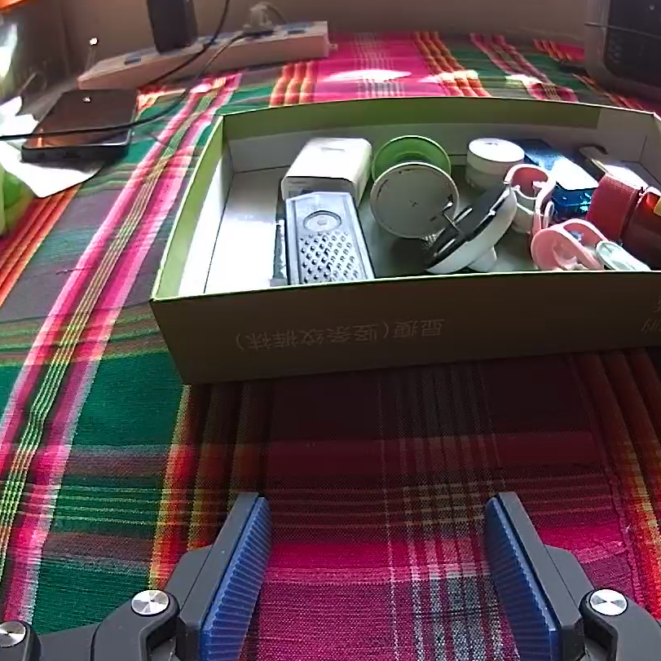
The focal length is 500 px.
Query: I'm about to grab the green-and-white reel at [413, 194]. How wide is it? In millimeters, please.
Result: 32
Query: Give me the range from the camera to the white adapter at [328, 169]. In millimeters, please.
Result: 200
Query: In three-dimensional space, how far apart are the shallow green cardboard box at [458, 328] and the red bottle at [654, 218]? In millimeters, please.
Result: 104
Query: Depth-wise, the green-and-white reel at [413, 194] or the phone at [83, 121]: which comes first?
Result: green-and-white reel
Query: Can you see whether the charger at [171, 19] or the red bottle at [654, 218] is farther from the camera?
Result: charger
